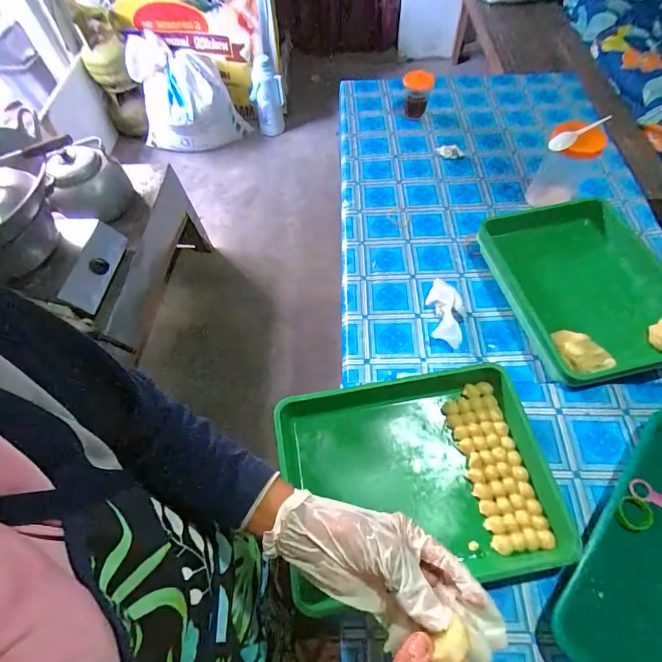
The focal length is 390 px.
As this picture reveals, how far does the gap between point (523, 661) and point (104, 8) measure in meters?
2.79

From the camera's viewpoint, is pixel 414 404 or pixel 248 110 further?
pixel 248 110

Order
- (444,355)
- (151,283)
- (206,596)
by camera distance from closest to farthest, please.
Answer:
1. (206,596)
2. (444,355)
3. (151,283)

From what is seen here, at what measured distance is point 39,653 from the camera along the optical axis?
0.581 ft

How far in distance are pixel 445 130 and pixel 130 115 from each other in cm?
182.7

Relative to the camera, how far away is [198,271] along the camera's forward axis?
1773 millimetres

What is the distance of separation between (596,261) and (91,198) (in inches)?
55.83

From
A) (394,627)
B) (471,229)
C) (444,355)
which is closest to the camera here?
(394,627)

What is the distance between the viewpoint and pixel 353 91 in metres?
1.14

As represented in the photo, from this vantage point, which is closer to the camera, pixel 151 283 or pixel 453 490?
pixel 453 490

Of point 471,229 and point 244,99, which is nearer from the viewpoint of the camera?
point 471,229

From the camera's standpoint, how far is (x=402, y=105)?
1072 millimetres

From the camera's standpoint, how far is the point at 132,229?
134.9cm

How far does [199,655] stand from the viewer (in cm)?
34.8

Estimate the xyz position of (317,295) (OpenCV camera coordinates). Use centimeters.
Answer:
(-5.9, -15.4, 169.1)

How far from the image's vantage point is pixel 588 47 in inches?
63.53

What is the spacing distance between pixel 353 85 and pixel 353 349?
85.5 cm

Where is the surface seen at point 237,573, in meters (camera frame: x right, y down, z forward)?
(-0.108, 0.280, 0.452)

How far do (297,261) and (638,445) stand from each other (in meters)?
1.35

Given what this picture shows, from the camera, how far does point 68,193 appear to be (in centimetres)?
122.4

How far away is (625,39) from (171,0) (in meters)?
2.00

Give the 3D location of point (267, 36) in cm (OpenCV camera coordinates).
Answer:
(-36.6, -171.0, 228.1)

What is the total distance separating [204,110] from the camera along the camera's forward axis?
1874mm
